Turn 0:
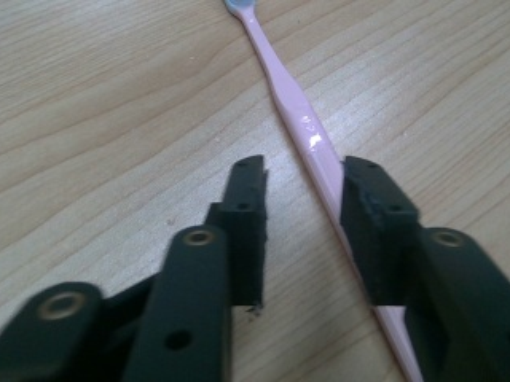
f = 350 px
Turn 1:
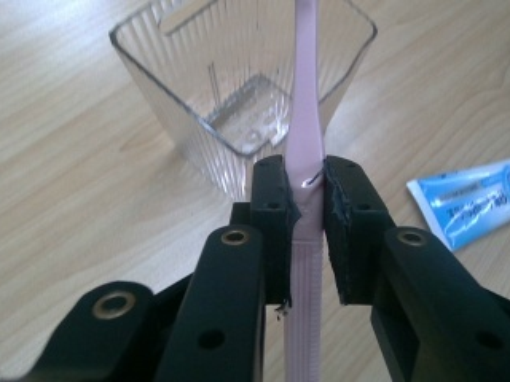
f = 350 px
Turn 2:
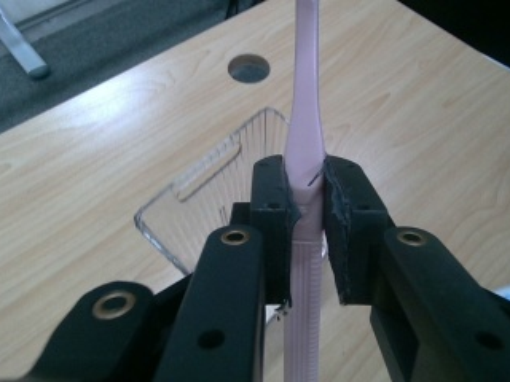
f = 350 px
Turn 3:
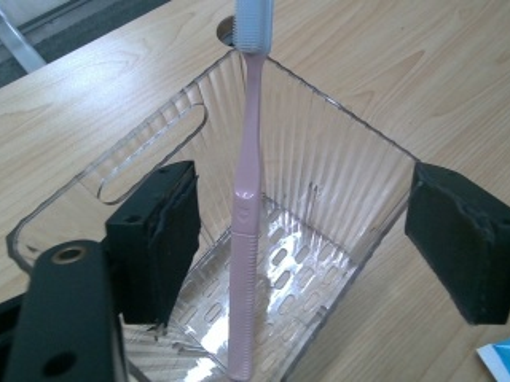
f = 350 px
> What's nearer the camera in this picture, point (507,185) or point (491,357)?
Point (491,357)
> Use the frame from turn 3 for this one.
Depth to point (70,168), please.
10.3 inches
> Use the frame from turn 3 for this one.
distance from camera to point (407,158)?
4.8 inches
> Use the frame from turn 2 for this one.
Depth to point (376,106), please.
14.7 inches
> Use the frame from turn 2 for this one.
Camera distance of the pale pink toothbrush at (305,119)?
3.7 inches
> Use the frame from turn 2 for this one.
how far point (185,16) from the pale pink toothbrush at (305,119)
57.7 inches
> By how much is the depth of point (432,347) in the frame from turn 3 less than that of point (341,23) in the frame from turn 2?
10.1 inches
